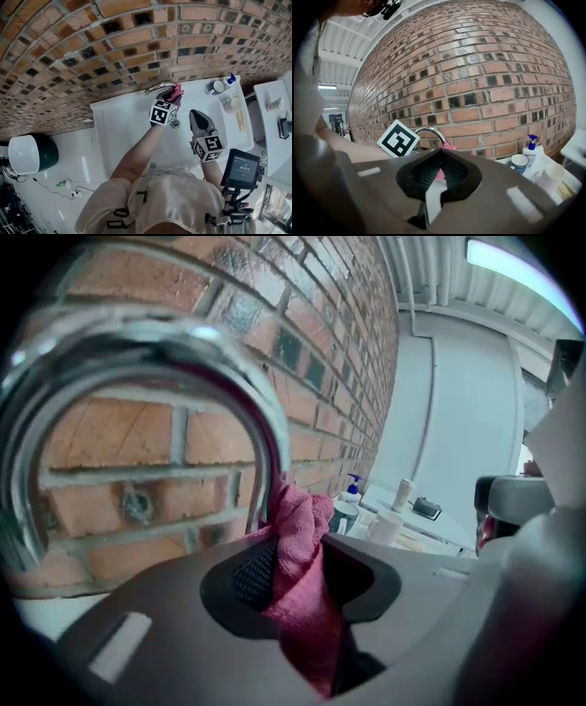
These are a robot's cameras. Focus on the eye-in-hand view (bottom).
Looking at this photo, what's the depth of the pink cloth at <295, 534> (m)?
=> ~0.082 m
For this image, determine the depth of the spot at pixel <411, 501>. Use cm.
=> ~88.1 cm
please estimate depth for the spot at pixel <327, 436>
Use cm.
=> ~29.2 cm
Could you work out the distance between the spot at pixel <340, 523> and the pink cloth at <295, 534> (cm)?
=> ~26.7 cm
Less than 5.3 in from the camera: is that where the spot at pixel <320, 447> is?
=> nope
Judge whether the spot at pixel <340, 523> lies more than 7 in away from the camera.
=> yep
